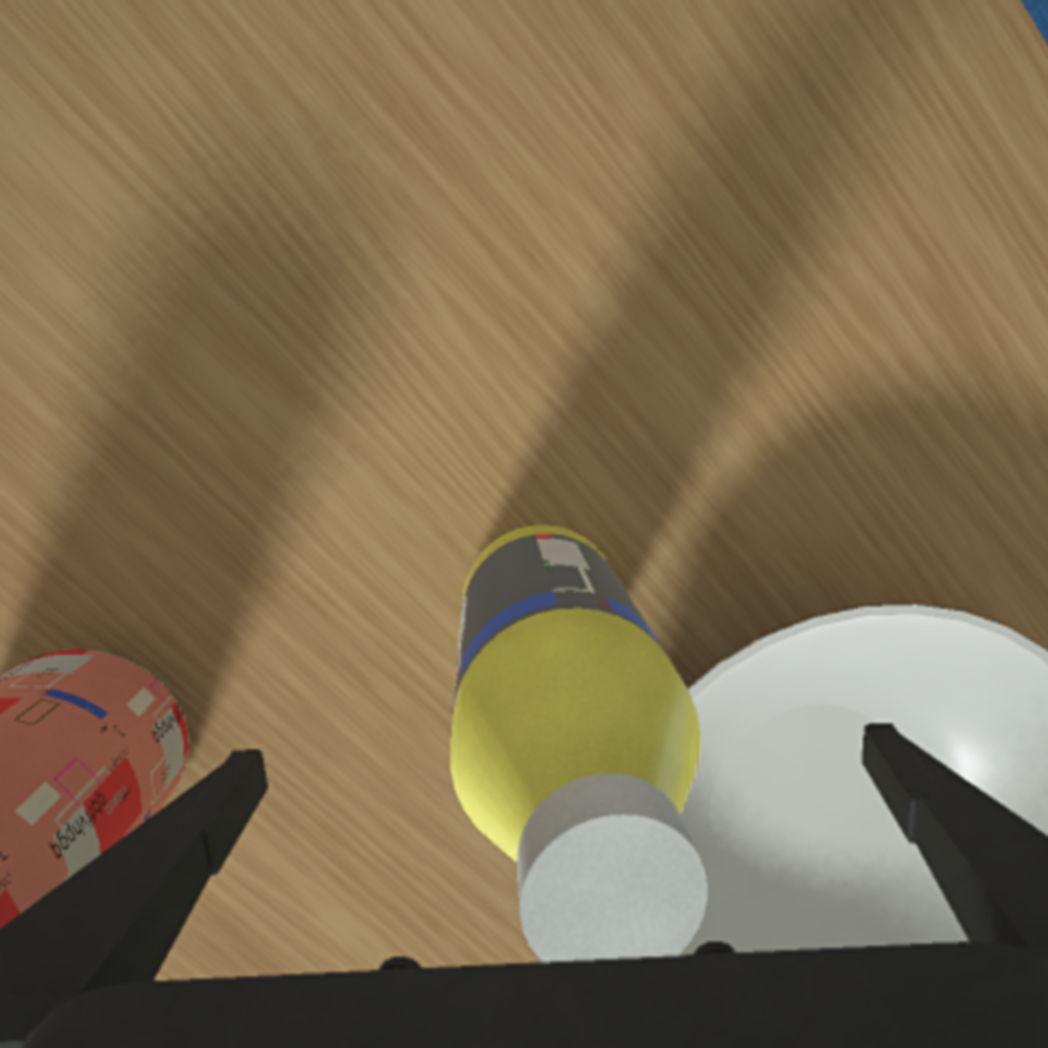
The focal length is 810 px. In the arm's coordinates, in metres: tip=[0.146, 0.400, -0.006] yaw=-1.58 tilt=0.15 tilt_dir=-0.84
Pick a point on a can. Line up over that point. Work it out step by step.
Can: pixel (27, 793)
Spot straight below the gripper: (548, 670)
Error right in the image ≈ -0.126 m
Error up in the image ≈ -0.028 m
Image right, in the arm's axes = (cos(yaw), sin(yaw)) = (cos(-1.58), sin(-1.58)) = (-0.009, -1.000)
Image up, in the arm's axes = (-sin(yaw), cos(yaw)) = (1.000, -0.009)
Move = error right × image right + error up × image up = -0.126 × (-0.009, -1.000) + (-0.028) × (1.000, -0.009) = (-0.027, 0.126) m
Target = tip + move = (0.146, 0.400) + (-0.027, 0.126) = (0.119, 0.526) m
Distance to move = √((-0.027)² + 0.126²) = 0.129 m
Lined up before the move (within 0.02 m)? 0.129 ≥ 0.02, so no
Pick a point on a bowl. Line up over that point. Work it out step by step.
Bowl: pixel (815, 800)
Spot straight below the gripper: (548, 670)
Error right in the image ≈ 0.109 m
Error up in the image ≈ -0.101 m
Image right, in the arm's axes = (cos(yaw), sin(yaw)) = (cos(-1.58), sin(-1.58)) = (-0.009, -1.000)
Image up, in the arm's axes = (-sin(yaw), cos(yaw)) = (1.000, -0.009)
Move = error right × image right + error up × image up = 0.109 × (-0.009, -1.000) + (-0.101) × (1.000, -0.009) = (-0.102, -0.108) m
Target = tip + move = (0.146, 0.400) + (-0.102, -0.108) = (0.044, 0.292) m
Distance to move = √((-0.102)² + (-0.108)²) = 0.149 m
Lined up before the move (within 0.02 m)? 0.149 ≥ 0.02, so no
